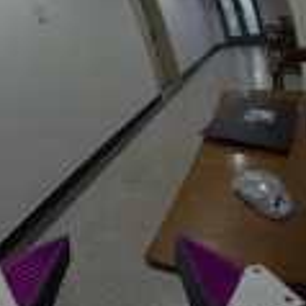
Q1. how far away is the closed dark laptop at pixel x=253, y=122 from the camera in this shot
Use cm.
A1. 55.2 centimetres.

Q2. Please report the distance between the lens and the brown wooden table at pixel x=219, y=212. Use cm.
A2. Looks like 35.5 centimetres.

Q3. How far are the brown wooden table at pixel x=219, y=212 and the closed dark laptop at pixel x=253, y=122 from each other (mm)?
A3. I get 308 millimetres.

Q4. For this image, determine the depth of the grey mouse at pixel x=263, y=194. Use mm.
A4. Maybe 328 millimetres.

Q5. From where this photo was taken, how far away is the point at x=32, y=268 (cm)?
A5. It's 9.1 centimetres away.

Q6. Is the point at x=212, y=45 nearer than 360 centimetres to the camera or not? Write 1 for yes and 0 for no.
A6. 0

